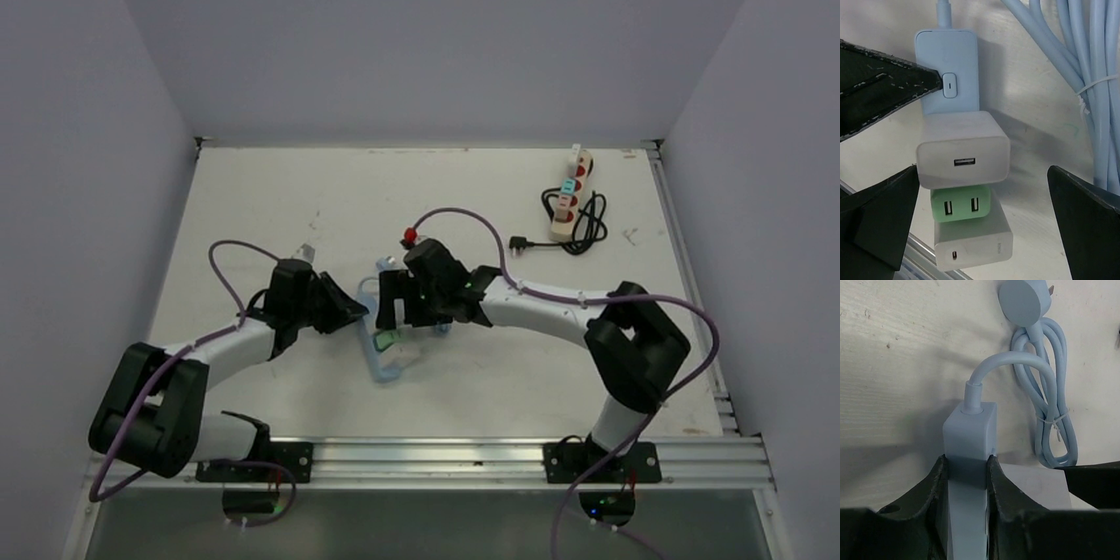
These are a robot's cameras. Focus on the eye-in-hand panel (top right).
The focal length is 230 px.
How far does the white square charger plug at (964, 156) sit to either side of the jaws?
0.011 m left
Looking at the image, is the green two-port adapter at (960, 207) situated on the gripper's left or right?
left
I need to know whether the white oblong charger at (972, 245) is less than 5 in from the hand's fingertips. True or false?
true
